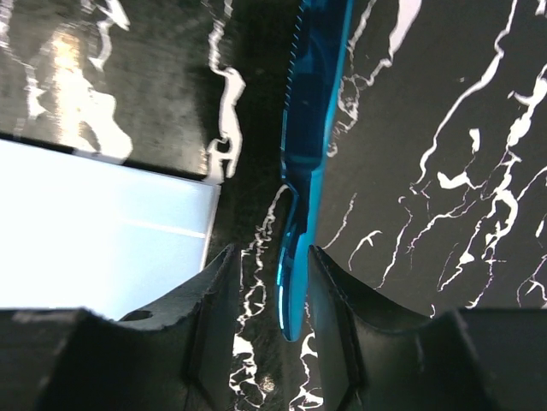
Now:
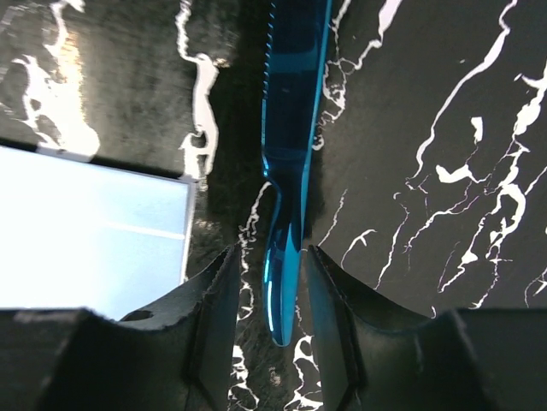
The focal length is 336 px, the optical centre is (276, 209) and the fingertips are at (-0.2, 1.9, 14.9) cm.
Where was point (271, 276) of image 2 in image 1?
[283, 274]
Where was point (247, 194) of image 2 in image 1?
[265, 196]
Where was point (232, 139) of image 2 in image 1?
[253, 145]
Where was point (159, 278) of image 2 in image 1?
[178, 275]
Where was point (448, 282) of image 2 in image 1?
[447, 282]
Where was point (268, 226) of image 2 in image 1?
[284, 226]
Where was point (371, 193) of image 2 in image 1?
[378, 197]
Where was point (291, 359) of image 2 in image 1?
[298, 354]
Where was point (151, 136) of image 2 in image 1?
[180, 141]
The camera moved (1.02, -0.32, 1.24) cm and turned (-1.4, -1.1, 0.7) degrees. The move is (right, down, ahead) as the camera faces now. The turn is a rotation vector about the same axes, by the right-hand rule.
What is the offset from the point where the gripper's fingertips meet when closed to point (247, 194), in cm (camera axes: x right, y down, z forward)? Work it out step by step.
Same point in image 1: (265, 196)
Lens distortion: small
With the camera's turn undone = (265, 196) rotated by (1.4, 1.1, -0.7) degrees = (271, 188)
Disparity in x = 271 - 247 = 24 px
Pixels from centre = 271 - 276 = -5 px
Depth = (focal length · move right - pixels from centre · move ahead) / disparity = (336 · 1.02 - (-5) · 1.24) / 24 = (342.72 - (-6.2)) / 24 = 348.92 / 24 = 14.5 cm
Right of the camera = (x - centre x) · depth / focal length = (247 - 276) · 14.5 / 336 = -1.3 cm
Down from the camera = (y - centre y) · depth / focal length = (194 - 209) · 14.5 / 336 = -0.6 cm
From the fingertips = (right, down, depth) - fingertips = (-1.3, -0.6, 14.5) - (-0.2, 1.9, 14.9) = (-1.1, -2.5, -0.4) cm
Between the fingers? no
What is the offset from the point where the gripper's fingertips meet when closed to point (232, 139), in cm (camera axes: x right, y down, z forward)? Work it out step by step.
Same point in image 1: (253, 145)
Lens distortion: small
With the camera's turn undone = (253, 145) rotated by (1.4, 1.1, -0.7) degrees = (259, 137)
Disparity in x = 259 - 232 = 27 px
Pixels from centre = 259 - 276 = -17 px
Depth = (focal length · move right - pixels from centre · move ahead) / disparity = (336 · 1.02 - (-17) · 1.24) / 27 = (342.72 - (-21.08)) / 27 = 363.8 / 27 = 13.5 cm
Right of the camera = (x - centre x) · depth / focal length = (232 - 276) · 13.5 / 336 = -1.8 cm
Down from the camera = (y - centre y) · depth / focal length = (139 - 209) · 13.5 / 336 = -2.8 cm
From the fingertips = (right, down, depth) - fingertips = (-1.8, -2.8, 13.5) - (-0.2, 1.9, 14.9) = (-1.6, -4.7, -1.4) cm
Between the fingers? no
